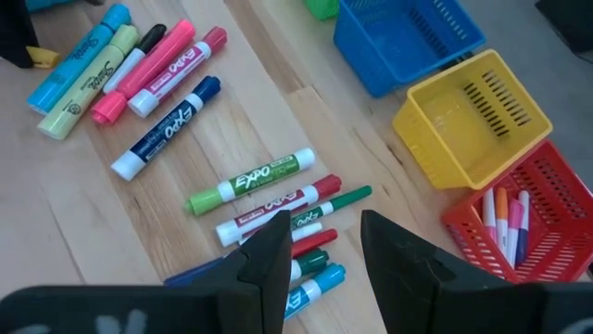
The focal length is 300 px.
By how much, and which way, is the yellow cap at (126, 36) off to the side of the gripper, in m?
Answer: left: 0.167 m
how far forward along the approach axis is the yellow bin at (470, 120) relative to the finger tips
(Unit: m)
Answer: approx. 0.273 m
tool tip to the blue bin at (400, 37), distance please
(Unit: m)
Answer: approx. 0.356 m
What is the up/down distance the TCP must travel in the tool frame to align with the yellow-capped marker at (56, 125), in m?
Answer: up: 0.005 m
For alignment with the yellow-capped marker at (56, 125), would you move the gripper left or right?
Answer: left
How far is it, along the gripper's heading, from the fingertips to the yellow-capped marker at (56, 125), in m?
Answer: approx. 0.132 m
